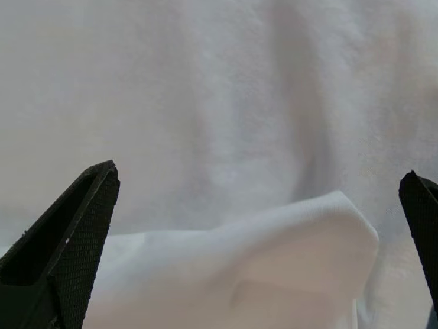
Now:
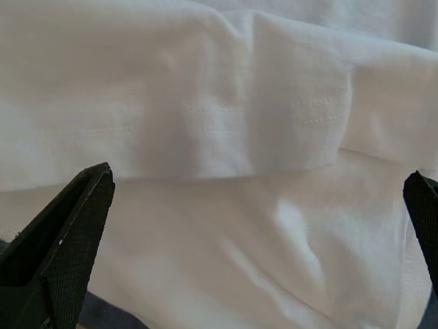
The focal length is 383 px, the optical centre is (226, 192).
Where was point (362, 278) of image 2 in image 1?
out of view
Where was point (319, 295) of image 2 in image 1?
out of view
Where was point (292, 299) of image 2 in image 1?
out of view
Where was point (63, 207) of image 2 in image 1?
on the gripper
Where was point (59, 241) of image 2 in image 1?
on the gripper
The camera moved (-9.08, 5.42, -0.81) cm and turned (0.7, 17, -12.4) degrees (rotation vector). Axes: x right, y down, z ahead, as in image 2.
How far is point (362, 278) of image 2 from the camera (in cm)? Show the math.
Same point in image 1: out of view, so can't triangulate
Depth ~ 16.7 cm
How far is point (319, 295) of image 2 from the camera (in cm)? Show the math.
Same point in image 1: out of view, so can't triangulate
Depth ~ 16.4 cm
